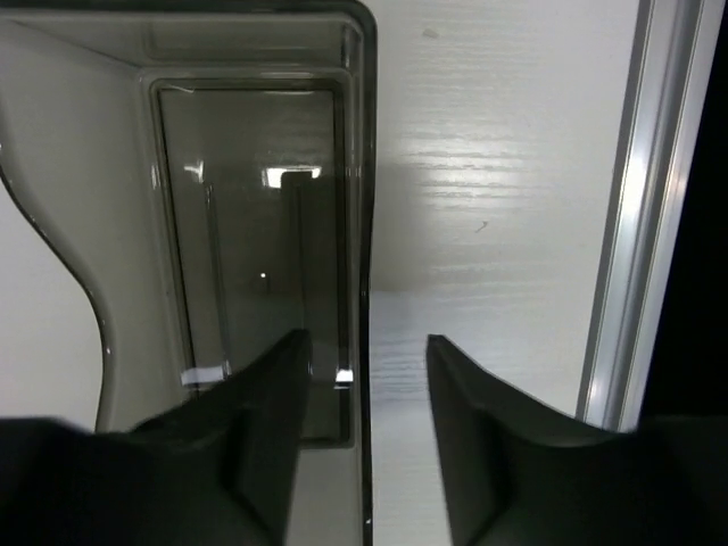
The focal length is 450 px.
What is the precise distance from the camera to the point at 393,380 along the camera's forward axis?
0.597 ft

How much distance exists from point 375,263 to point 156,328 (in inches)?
3.40

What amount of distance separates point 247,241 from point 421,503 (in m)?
0.140

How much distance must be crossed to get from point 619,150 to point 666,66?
0.100 feet

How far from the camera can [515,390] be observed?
0.308 ft

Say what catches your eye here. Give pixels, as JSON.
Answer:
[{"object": "smoky plastic bin", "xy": [362, 171]}]

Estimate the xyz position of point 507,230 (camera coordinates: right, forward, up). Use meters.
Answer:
(0.050, 0.164, 0.018)

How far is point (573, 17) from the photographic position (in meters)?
0.143

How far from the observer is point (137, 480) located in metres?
0.048

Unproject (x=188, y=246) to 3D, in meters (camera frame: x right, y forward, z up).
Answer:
(-0.066, 0.161, 0.012)

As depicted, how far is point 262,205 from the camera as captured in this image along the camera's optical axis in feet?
0.517

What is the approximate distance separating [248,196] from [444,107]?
7.4 centimetres

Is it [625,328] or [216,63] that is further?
[625,328]

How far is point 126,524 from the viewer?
4.8cm

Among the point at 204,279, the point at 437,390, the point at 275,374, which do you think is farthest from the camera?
the point at 204,279

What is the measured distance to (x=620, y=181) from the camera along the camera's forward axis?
0.525 feet

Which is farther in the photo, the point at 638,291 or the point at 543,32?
the point at 638,291

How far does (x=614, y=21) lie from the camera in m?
0.144
